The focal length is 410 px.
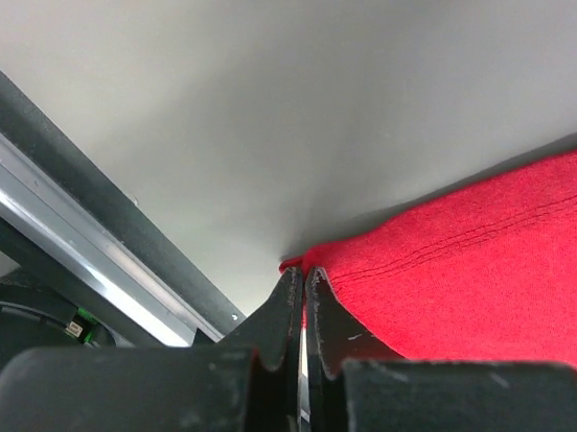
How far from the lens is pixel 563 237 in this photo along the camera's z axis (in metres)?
0.130

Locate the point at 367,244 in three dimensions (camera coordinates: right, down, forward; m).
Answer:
(0.028, 0.010, 0.141)

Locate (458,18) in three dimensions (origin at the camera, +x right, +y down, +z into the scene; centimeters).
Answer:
(4.0, -4.7, 9.6)

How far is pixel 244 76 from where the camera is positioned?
4.37 inches

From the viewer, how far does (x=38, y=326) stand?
16.2 centimetres

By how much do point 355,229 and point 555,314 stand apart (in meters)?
0.091

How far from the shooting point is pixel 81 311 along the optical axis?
0.177 m

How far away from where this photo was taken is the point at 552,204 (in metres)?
0.121

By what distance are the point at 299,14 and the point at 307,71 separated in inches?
0.56

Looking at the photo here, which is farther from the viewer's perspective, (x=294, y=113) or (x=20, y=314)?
(x=20, y=314)

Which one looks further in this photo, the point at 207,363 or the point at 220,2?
the point at 220,2

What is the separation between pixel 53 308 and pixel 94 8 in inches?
4.66

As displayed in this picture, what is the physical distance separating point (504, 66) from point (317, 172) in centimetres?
5.9

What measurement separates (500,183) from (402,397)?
0.107 meters

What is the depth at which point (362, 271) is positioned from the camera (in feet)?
0.489

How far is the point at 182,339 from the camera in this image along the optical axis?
7.69 inches

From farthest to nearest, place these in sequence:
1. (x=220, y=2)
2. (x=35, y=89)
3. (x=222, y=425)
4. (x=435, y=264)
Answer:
(x=435, y=264)
(x=35, y=89)
(x=220, y=2)
(x=222, y=425)

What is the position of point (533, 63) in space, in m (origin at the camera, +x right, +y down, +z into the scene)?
(0.062, -0.039, 0.101)

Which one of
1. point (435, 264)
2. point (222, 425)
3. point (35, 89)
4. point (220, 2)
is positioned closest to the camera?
point (222, 425)

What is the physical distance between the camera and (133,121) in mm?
124

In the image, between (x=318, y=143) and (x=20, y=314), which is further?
(x=20, y=314)

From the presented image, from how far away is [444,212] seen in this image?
129 mm

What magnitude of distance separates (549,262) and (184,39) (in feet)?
0.448
